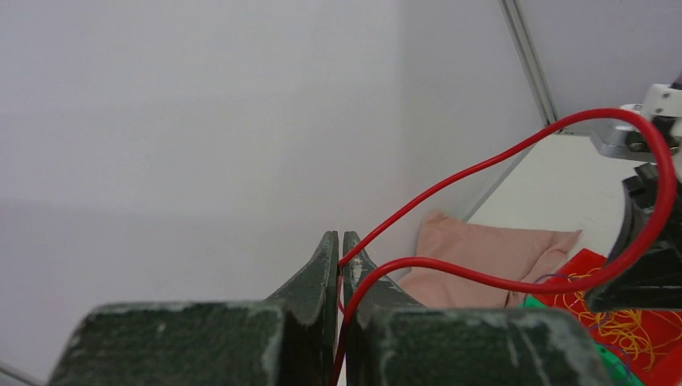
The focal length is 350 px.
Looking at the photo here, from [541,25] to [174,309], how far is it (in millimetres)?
1004

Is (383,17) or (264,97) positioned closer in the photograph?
(264,97)

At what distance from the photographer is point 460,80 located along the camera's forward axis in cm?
81.6

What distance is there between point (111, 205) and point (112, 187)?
2.9cm

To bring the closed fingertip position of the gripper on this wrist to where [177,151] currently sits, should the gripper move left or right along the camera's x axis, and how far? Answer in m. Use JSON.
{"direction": "left", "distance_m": 0.278}

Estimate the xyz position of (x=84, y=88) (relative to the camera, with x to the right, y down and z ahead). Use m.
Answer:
(-0.382, -0.155, 0.501)

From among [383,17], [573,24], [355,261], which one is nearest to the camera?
[355,261]

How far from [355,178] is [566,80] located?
0.608 meters

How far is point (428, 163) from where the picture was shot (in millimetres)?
821

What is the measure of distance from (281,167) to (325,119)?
12.8cm

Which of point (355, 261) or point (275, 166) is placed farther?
point (275, 166)

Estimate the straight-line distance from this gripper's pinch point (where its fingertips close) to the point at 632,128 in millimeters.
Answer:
209

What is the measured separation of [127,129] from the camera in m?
0.535

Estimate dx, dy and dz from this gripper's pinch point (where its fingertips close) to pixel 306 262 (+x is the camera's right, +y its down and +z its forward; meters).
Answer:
(-0.082, 0.124, 0.575)

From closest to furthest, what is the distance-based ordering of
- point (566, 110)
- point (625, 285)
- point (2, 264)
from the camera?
point (625, 285)
point (2, 264)
point (566, 110)

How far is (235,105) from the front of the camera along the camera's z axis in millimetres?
601

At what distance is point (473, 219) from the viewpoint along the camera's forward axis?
86.7cm

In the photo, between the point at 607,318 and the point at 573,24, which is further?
the point at 573,24

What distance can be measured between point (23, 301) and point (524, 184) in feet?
3.281

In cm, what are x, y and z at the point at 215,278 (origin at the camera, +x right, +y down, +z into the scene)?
(-24.5, 15.7, 64.5)

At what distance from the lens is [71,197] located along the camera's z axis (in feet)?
1.704

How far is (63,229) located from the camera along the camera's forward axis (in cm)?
52.2

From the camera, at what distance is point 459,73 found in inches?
31.96

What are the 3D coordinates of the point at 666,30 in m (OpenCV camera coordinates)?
(0.605, -0.309, 0.652)

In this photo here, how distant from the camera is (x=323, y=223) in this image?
725 mm

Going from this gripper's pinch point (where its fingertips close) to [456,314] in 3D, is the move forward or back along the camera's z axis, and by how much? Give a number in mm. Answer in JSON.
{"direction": "back", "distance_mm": 116}

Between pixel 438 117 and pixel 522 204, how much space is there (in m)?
0.282
